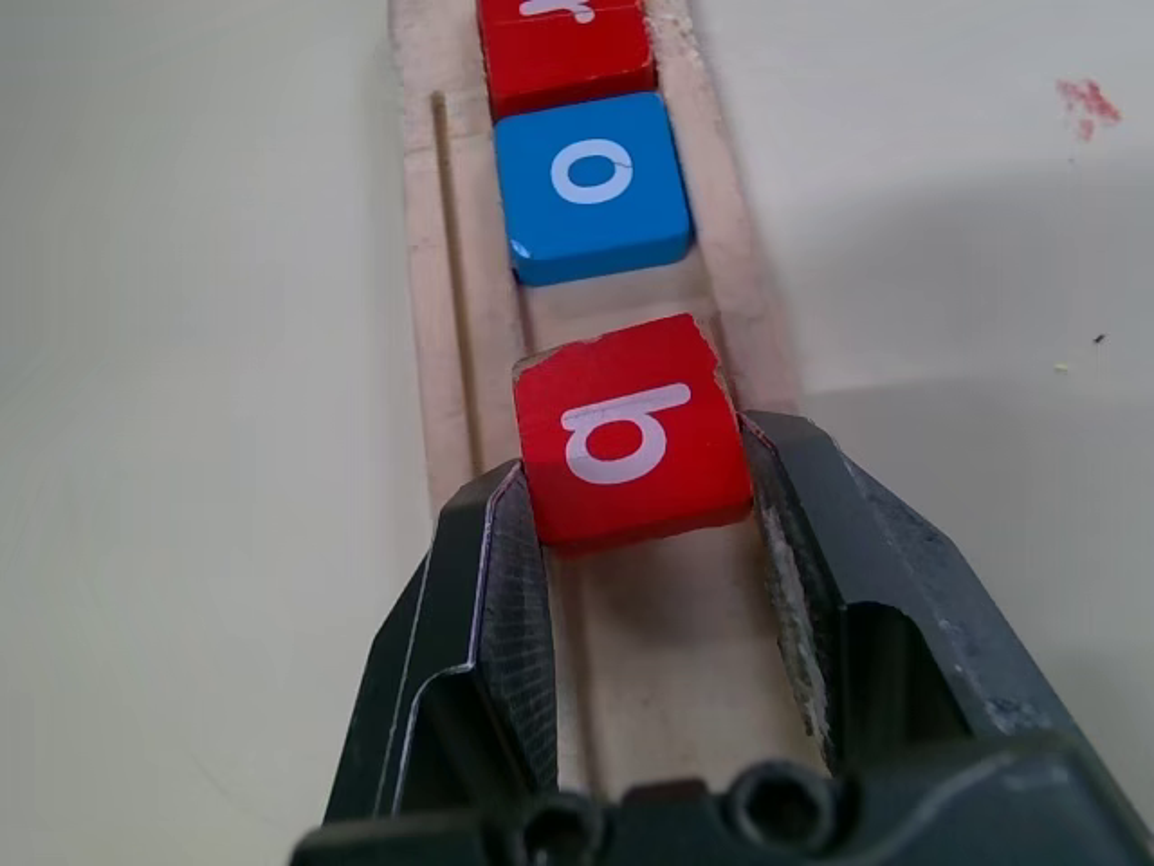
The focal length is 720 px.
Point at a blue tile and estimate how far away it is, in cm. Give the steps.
Position in the image: (590, 175)
Opposite edges: (503, 205), (679, 173)
Apparent span = sqrt((679 - 503)**2 + (205 - 173)**2) = 179 px
Physical span ~ 3.1 cm
Depth = focal length * physical span / apparent span = 720 * 3.1 / 179 = 12.5 cm
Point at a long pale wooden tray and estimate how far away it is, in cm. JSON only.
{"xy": [671, 675], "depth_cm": 10.4}
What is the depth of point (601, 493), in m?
0.095
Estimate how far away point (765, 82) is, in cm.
13.8
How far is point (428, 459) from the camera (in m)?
0.117
